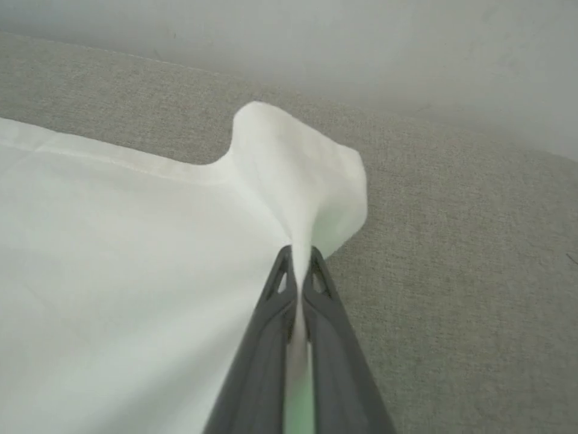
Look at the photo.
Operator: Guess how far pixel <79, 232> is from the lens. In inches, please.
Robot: 5.6 inches
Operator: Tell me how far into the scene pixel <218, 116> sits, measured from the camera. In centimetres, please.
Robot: 20.0 centimetres
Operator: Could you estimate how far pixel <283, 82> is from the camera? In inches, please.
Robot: 12.5 inches
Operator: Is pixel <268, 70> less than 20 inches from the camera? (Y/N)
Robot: Y
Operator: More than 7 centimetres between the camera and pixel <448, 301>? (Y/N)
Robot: Y
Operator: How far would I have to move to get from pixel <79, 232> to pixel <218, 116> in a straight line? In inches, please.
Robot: 4.3 inches
